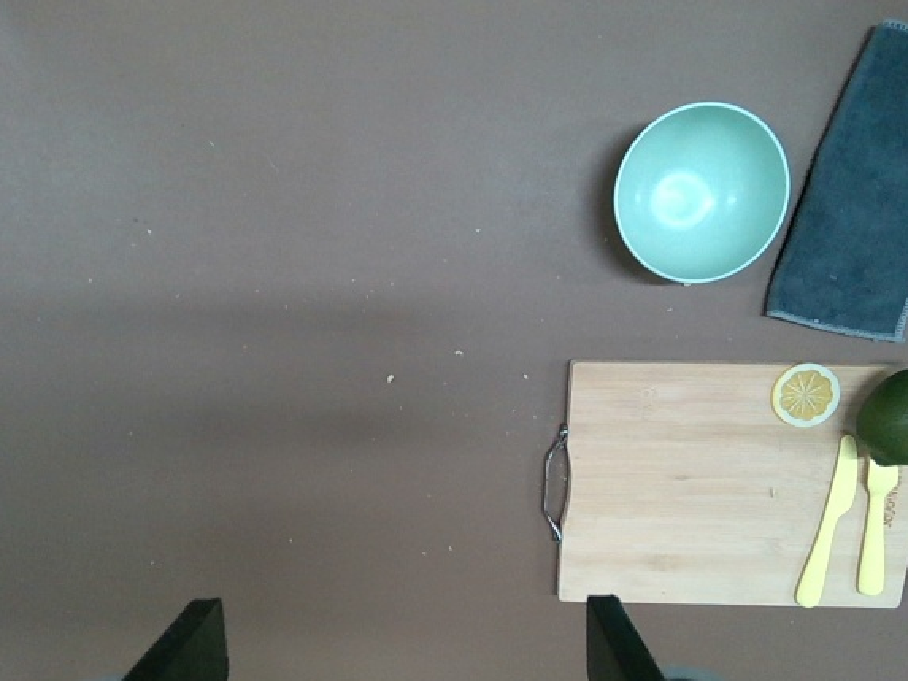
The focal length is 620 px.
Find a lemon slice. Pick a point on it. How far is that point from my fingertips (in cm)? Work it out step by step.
Where the fingertips would meet: pixel (407, 607), depth ~ 16.4 cm
Lemon slice: pixel (805, 392), depth ~ 53.9 cm
Forward = object depth - fingertip depth = 53.9 - 16.4 = 37.5 cm
Right of the fingertips ~ 32.7 cm
Down from the fingertips ~ -5.1 cm
Distance = sqrt(forward**2 + right**2 + down**2) = sqrt(37.5**2 + 32.7**2 + (-5.1)**2) = 50.0 cm
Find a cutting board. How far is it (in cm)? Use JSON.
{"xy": [696, 492], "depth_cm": 56.7}
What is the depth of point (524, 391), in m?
0.563
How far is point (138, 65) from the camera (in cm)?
50.9
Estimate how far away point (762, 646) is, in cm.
61.1
